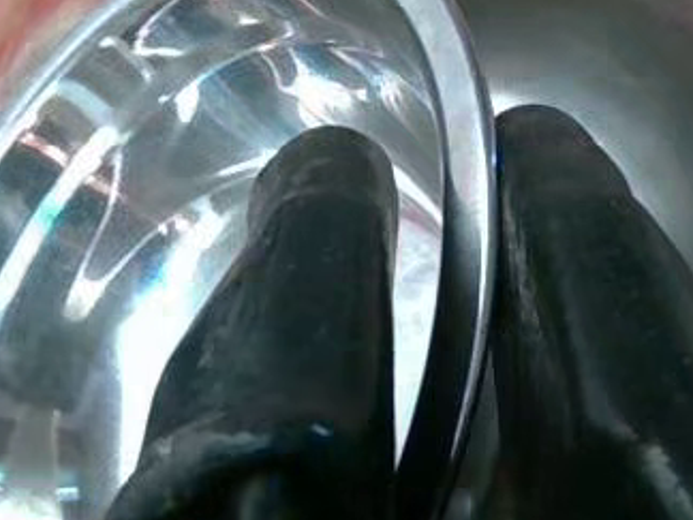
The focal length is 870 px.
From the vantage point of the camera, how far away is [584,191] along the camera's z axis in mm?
73

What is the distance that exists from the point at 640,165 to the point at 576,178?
0.230 ft

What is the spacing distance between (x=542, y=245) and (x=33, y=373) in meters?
0.14

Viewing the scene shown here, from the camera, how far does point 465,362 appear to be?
0.241 ft

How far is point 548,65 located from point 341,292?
0.327 ft

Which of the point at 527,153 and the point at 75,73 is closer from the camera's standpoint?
the point at 527,153

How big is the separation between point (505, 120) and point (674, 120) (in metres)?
0.06

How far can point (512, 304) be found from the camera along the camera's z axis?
6.9 centimetres

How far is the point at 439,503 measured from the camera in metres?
0.07

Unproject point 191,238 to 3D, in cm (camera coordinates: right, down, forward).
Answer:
(-3.1, -0.4, 17.7)

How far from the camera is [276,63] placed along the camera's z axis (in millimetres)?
149

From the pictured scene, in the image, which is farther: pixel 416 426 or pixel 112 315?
pixel 112 315

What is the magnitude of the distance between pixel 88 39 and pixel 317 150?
93mm

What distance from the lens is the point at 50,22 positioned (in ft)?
1.19

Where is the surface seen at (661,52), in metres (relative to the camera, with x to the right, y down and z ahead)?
(0.051, -0.033, 0.134)

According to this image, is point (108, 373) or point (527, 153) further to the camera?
point (108, 373)

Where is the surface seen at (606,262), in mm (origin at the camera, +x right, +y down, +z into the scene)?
(20, 0, 65)

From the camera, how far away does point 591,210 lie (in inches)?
2.78

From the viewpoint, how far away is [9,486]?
173 millimetres

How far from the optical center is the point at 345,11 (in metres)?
0.12
